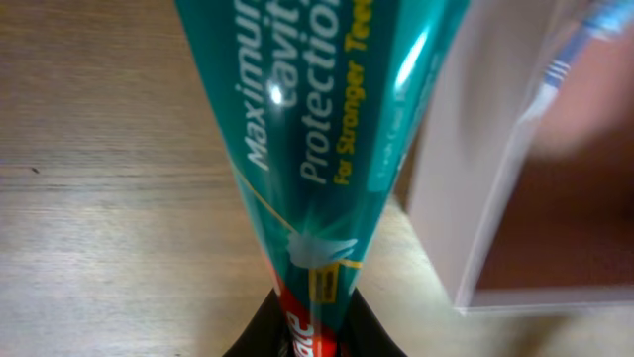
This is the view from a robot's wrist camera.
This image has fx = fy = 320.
> Is the spot at pixel (217, 287) at less than 20 cm from the camera?
No.
> The spot at pixel (52, 170) closer than 10 cm to the lens?
No.
> Depth to the spot at pixel (69, 118), please. Reply in plain English.
I'd say 20.1 cm.
> Between the spot at pixel (585, 298) and the spot at pixel (236, 297), which is at greater depth? Reply in plain English.
Probably the spot at pixel (236, 297).
> Can you measure the spot at pixel (236, 297) to the spot at pixel (69, 118)? Reply in plain English.
They're about 18.9 cm apart.
> please estimate depth for the spot at pixel (31, 209)
Reply in plain English.
I'd estimate 23.1 cm.
> Please tell me the depth of the spot at pixel (374, 272) as seen from the camera. Reply in plain English.
The spot at pixel (374, 272) sits about 28.8 cm away.
> Any idea how far the spot at pixel (585, 298) is from the spot at pixel (52, 170)? Reply in plain English.
About 35.3 cm apart.
